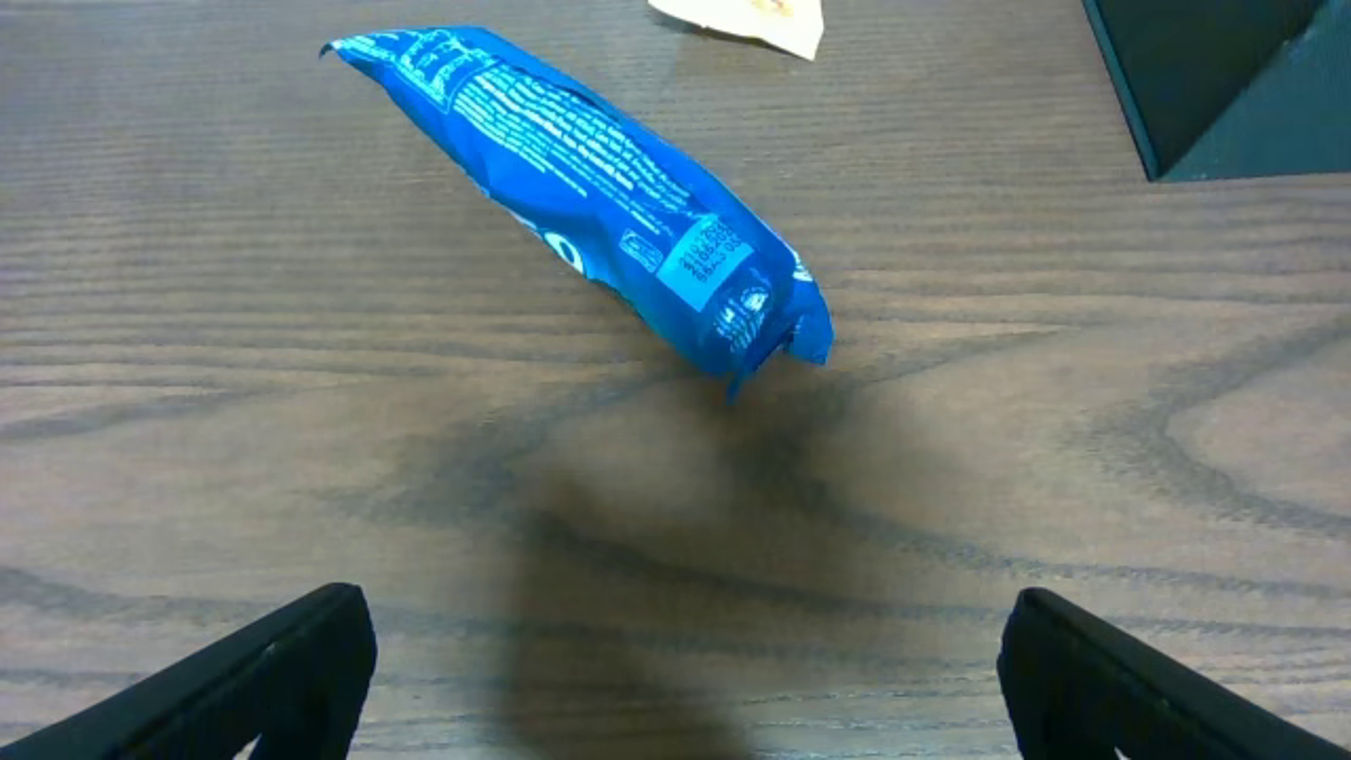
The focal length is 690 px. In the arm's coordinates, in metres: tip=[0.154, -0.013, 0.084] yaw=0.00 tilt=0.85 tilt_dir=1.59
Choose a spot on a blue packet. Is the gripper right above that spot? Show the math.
Blue packet: at (617, 199)
Going straight down, the gripper lands at: (685, 644)
Gap right in the image ≈ -0.019 m
Gap up in the image ≈ 0.115 m
Image right, in the arm's axes = (cos(yaw), sin(yaw)) = (cos(0.00), sin(0.00)) = (1.000, 0.000)
Image up, in the arm's axes = (-sin(yaw), cos(yaw)) = (0.000, 1.000)
Move = gap right * image right + gap up * image up = -0.019 * (1.000, 0.000) + 0.115 * (0.000, 1.000) = (-0.019, 0.115) m
Goal = tip + move = (0.154, -0.013) + (-0.019, 0.115) = (0.135, 0.102) m
Length of the move = sqrt((-0.019)^2 + 0.115^2) = 0.117 m
Lined up (within 0.02 m)? 0.117 >= 0.02, so no
